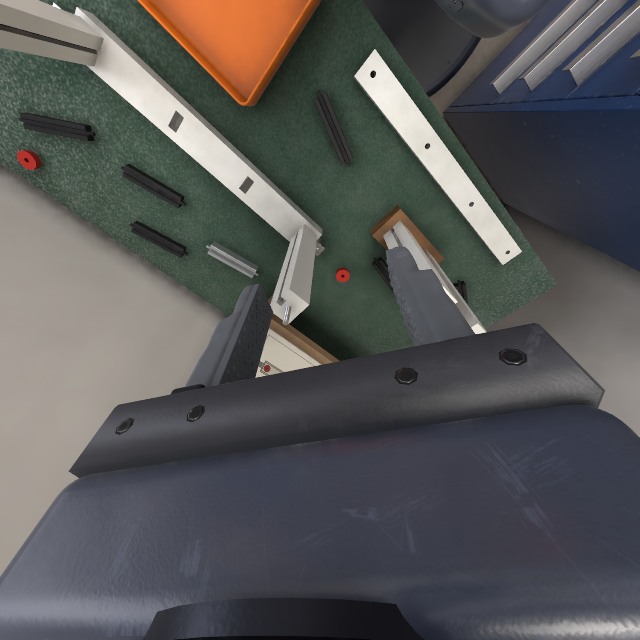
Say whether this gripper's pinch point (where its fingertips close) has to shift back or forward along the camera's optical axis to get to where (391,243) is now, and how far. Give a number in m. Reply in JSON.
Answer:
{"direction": "forward", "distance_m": 0.293}

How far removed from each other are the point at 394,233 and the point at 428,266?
167 millimetres

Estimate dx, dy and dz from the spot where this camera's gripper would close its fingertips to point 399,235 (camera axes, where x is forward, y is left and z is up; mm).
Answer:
(288, -119, 110)

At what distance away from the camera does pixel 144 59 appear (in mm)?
389

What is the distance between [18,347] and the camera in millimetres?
353

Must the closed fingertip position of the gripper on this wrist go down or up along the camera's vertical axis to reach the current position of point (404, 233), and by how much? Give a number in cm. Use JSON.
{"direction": "up", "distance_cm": 11.0}

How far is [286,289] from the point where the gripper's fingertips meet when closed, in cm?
16.0

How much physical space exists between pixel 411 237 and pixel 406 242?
12mm

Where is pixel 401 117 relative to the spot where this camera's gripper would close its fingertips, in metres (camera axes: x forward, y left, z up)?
(0.250, -0.112, 0.265)

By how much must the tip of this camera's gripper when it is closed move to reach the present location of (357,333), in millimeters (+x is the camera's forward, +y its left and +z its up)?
(495, -82, -50)

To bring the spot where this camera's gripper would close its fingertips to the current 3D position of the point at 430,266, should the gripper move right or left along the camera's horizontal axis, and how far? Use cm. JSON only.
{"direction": "right", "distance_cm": 12.6}

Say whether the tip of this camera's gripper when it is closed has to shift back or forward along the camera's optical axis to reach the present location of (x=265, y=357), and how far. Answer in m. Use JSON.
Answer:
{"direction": "forward", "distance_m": 0.199}

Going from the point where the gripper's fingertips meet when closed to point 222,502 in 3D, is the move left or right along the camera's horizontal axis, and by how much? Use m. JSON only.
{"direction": "left", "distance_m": 0.020}

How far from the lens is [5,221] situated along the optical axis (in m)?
0.433

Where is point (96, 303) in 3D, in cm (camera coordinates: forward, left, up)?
(45.6, 35.4, 2.6)

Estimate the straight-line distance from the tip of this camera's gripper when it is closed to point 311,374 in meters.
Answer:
0.092

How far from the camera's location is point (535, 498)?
3.8 centimetres

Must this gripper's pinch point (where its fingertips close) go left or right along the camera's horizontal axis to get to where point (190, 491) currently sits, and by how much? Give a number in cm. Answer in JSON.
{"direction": "left", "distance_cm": 2.7}

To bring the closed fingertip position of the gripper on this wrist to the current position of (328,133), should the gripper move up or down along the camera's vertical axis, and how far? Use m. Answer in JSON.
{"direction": "up", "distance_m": 0.252}
